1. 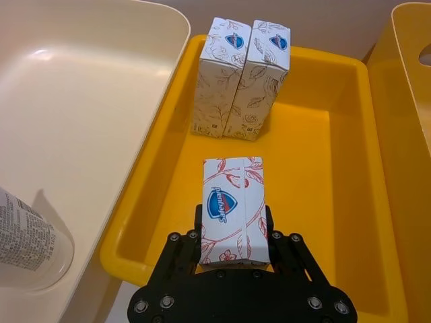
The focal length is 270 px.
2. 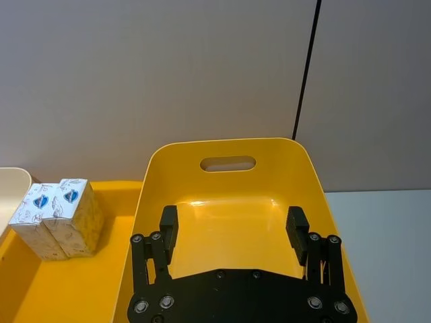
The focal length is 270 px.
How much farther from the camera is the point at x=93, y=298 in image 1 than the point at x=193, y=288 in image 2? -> 0.060 m.
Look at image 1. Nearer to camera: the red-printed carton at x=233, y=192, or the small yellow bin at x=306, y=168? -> The red-printed carton.
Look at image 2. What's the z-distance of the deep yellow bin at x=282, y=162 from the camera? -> 0.378 m.
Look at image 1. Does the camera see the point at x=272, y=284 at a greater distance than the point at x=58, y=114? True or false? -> False.
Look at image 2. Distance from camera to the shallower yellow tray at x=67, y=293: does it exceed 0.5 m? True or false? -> False.
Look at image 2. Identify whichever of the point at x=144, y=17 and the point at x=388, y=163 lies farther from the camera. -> The point at x=388, y=163.
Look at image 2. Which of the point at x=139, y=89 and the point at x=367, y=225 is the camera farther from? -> The point at x=367, y=225.
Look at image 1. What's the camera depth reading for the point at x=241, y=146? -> 0.285 m.
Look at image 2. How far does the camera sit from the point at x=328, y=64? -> 0.278 m.
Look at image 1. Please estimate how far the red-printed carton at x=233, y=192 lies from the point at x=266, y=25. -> 0.164 m.
